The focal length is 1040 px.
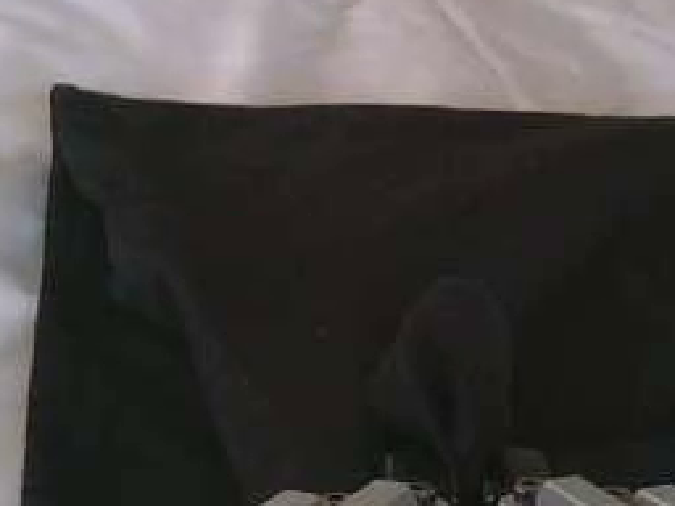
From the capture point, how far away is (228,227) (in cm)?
33.9

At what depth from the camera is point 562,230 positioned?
35.7cm

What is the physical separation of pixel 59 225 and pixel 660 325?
0.635 feet

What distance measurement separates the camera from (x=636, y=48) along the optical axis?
64.0cm

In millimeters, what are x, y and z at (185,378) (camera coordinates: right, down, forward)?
(-41, 34, 290)

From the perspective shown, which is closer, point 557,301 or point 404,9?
point 557,301

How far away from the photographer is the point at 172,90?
17.95 inches

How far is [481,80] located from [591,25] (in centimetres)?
17.8

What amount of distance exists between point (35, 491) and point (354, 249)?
0.437 ft

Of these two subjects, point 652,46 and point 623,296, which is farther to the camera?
point 652,46

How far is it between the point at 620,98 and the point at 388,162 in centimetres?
22.2

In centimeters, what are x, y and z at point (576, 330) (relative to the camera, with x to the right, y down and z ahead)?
(7.4, 2.4, 31.7)

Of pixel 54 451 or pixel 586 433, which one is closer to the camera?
pixel 54 451

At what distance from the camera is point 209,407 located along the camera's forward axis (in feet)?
0.917

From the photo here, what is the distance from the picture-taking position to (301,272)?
0.324m

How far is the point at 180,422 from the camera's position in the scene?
10.82 inches

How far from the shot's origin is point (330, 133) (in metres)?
0.399

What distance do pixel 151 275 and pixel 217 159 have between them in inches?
2.85

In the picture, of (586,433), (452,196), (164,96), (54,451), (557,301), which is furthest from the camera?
(164,96)

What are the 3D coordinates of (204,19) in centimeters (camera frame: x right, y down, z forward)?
(-6.6, -11.8, 52.6)

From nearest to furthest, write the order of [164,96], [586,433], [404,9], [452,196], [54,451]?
[54,451] < [586,433] < [452,196] < [164,96] < [404,9]

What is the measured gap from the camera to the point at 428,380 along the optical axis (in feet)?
0.681

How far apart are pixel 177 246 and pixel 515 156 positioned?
0.140 metres
